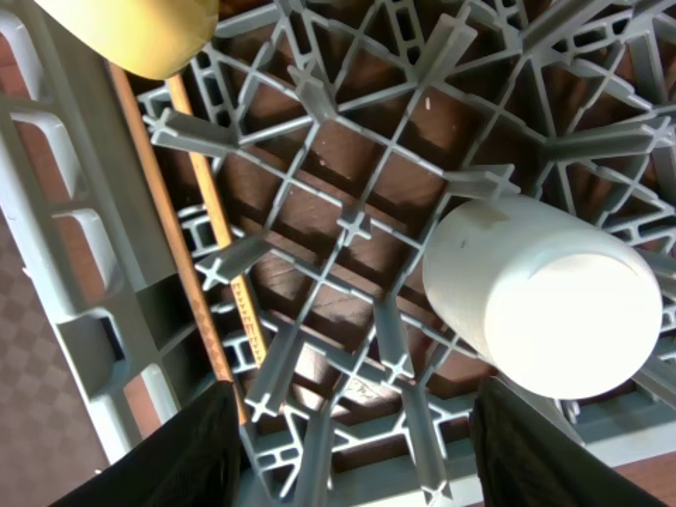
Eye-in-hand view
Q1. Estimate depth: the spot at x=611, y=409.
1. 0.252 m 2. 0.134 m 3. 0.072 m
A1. 1.

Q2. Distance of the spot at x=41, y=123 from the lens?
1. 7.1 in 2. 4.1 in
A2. 1.

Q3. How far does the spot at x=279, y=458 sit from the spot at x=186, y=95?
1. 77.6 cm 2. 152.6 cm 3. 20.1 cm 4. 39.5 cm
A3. 3.

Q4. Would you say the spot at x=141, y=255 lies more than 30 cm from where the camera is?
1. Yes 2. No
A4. 2.

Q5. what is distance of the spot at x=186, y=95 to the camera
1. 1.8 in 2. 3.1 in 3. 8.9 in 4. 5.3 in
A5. 3.

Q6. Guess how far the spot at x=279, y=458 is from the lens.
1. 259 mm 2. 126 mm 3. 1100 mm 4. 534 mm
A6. 1.

